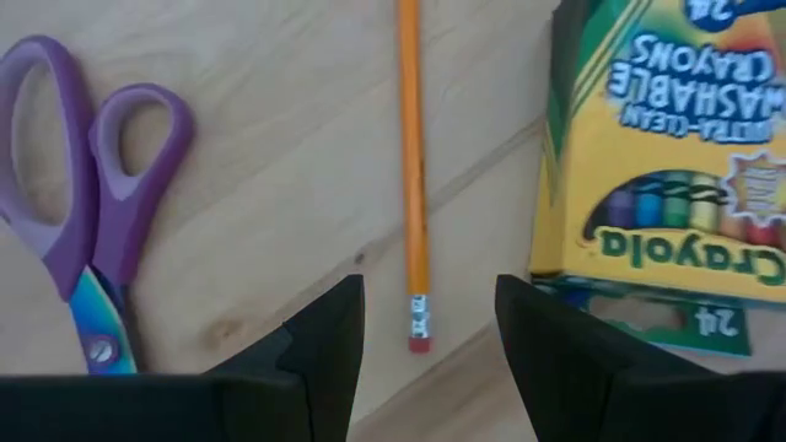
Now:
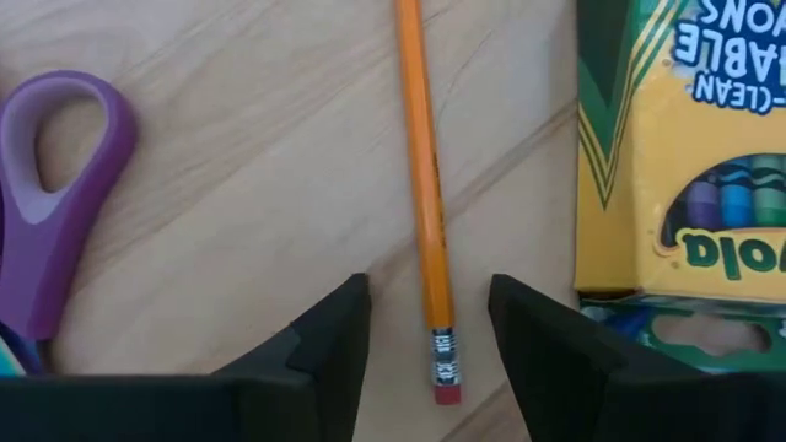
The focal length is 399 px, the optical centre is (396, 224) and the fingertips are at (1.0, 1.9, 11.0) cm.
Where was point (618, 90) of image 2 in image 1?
[567, 113]
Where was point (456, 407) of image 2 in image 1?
[426, 354]
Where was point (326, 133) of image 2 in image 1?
[337, 138]
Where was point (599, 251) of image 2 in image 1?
[544, 241]
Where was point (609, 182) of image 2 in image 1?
[557, 186]
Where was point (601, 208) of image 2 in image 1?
[549, 206]
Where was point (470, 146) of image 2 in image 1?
[454, 151]
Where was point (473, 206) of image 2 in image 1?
[452, 201]
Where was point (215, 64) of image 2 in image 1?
[253, 78]
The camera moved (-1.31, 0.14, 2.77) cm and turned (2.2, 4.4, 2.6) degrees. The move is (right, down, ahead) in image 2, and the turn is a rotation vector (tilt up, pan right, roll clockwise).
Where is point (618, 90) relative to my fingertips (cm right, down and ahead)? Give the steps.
Same point in image 1: (567, 113)
Lens distortion: small
Corrected for the turn = (567, 113) rotated by (-2.2, -4.4, -2.6) degrees = (526, 126)
Parallax in x = 526 - 618 = -92 px
Pixels from centre = 526 - 396 = 130 px
Depth = (focal length * move right - pixels from centre * move ahead) / parallax = (399 * (-1.31) - 130 * 2.77) / (-92) = (-522.69 - 360.1) / (-92) = -882.79 / (-92) = 9.6 cm
Right of the camera = (x - centre x) * depth / focal length = (618 - 396) * 9.6 / 399 = 5.3 cm
Down from the camera = (y - centre y) * depth / focal length = (90 - 224) * 9.6 / 399 = -3.2 cm
Offset = (right, down, depth) - fingertips = (5.3, -3.2, 9.6) - (1.0, 1.9, 11.0) = (4.3, -5.1, -1.4) cm
If I closed now, would that point be between the fingertips? no
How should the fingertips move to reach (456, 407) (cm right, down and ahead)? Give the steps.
Same point in image 1: (426, 354)
Lens distortion: small
Corrected for the turn = (426, 354) rotated by (-2.2, -4.4, -2.6) degrees = (402, 370)
Parallax in x = 402 - 456 = -54 px
Pixels from centre = 402 - 396 = 6 px
Depth = (focal length * move right - pixels from centre * move ahead) / parallax = (399 * (-1.31) - 6 * 2.77) / (-54) = (-522.69 - 16.62) / (-54) = -539.31 / (-54) = 10.0 cm
Right of the camera = (x - centre x) * depth / focal length = (456 - 396) * 10.0 / 399 = 1.5 cm
Down from the camera = (y - centre y) * depth / focal length = (407 - 224) * 10.0 / 399 = 4.6 cm
Offset = (right, down, depth) - fingertips = (1.5, 4.6, 10.0) - (1.0, 1.9, 11.0) = (0.5, 2.7, -1.0) cm
If I closed now, would that point be between the fingertips? no
